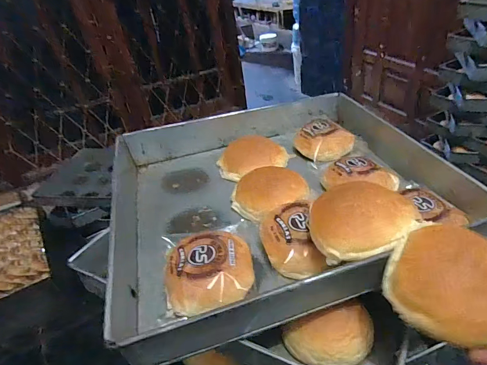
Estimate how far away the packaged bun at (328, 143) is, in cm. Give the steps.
Edges: (293, 141), (355, 141)
Actual size ≈ 10.9 cm
Size in the image = 355 - 293 = 62 px
Focal length ≈ 340 px
Distance from the camera = focal length · actual size / size in the image = 340 · 10.9 / 62 = 59.8 cm
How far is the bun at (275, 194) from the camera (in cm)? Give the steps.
Edges: (231, 207), (302, 177)
Actual size ≈ 10.7 cm
Size in the image = √((302 - 231)² + (207 - 177)²) = 77 px
Distance from the camera = focal length · actual size / size in the image = 340 · 10.7 / 77 = 47.2 cm
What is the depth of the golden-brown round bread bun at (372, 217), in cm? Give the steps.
Edges: (308, 220), (422, 220)
Actual size ≈ 11.6 cm
Size in the image = 422 - 308 = 114 px
Distance from the camera = focal length · actual size / size in the image = 340 · 11.6 / 114 = 34.6 cm
